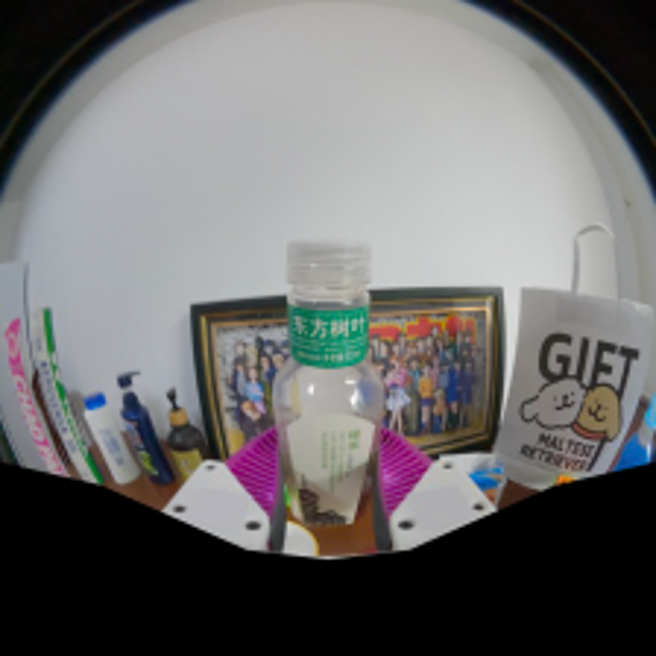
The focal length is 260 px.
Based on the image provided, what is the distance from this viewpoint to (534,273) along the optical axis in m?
0.498

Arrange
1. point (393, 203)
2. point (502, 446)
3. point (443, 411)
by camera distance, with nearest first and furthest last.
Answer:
point (502, 446) < point (443, 411) < point (393, 203)

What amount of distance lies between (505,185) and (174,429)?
92.3 centimetres

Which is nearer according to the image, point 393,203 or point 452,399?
point 452,399

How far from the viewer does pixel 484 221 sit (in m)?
0.479

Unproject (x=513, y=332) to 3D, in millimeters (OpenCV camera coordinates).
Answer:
(458, 14, 514)

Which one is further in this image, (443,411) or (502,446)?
(443,411)

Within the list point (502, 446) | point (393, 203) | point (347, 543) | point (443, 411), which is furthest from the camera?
point (393, 203)

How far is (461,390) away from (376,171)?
47.9 cm

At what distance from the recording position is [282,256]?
473 millimetres

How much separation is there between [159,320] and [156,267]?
4.66 inches

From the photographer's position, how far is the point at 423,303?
1.419ft

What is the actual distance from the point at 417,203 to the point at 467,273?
0.185 meters

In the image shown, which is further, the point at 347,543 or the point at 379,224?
the point at 379,224

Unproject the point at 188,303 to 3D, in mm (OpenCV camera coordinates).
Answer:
(-293, -49, 475)

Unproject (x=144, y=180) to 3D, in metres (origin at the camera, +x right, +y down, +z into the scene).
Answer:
(-0.475, -0.377, 0.435)

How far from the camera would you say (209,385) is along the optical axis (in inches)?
16.72

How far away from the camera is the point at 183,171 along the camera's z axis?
44.2cm

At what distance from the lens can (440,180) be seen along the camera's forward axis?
1.527 feet

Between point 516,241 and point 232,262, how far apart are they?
66.9 centimetres

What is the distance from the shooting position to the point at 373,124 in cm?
44.8

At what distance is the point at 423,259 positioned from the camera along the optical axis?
0.484 meters

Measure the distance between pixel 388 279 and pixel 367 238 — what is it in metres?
0.090
